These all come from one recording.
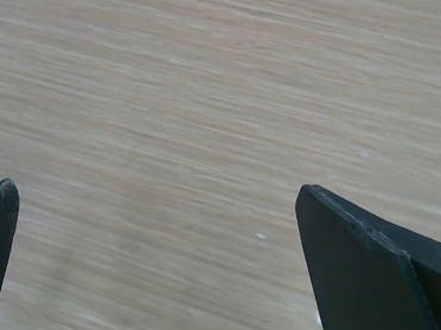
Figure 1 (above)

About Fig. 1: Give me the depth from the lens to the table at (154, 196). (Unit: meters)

About 0.314 m.

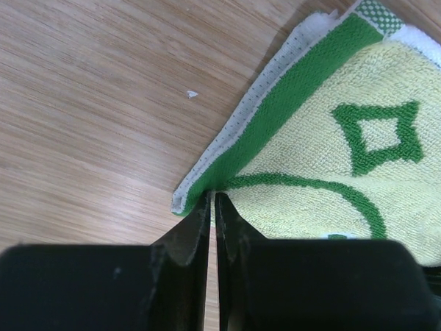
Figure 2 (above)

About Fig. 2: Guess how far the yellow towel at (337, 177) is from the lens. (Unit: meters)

About 0.134 m.

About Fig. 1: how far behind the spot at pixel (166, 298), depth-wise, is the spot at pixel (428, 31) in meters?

The spot at pixel (428, 31) sits 0.102 m further back.

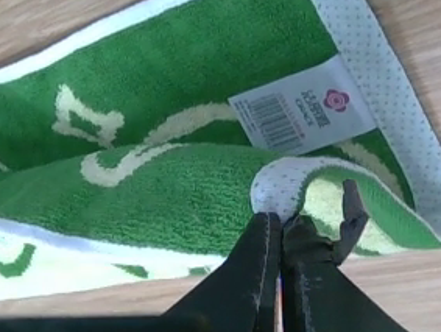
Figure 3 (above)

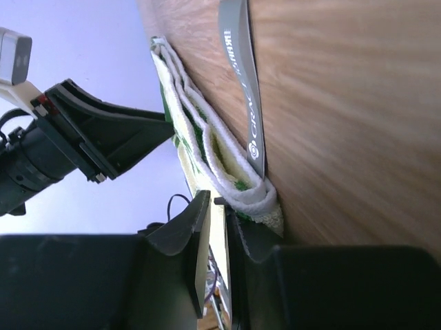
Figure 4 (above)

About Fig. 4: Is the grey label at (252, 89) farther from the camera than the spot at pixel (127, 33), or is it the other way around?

The spot at pixel (127, 33) sits farther back.

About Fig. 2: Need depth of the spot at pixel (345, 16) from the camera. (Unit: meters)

Estimated at 0.091 m.

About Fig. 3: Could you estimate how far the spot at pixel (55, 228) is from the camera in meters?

Roughly 0.227 m.

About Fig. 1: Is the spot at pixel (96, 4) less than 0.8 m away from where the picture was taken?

Yes.

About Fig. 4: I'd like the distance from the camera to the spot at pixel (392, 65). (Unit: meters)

0.037 m or so.

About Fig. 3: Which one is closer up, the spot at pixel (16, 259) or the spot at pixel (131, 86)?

The nearer one is the spot at pixel (131, 86).

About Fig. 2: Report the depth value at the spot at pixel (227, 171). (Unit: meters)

It's about 0.132 m away.

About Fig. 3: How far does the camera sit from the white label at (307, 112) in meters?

That's 0.220 m.

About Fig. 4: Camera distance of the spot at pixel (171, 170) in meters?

It's about 0.860 m away.

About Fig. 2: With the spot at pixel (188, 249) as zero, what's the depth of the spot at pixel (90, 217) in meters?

by 0.087 m

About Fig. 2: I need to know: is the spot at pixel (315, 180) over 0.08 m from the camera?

Yes.

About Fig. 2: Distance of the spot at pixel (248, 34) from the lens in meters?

About 0.099 m from the camera.

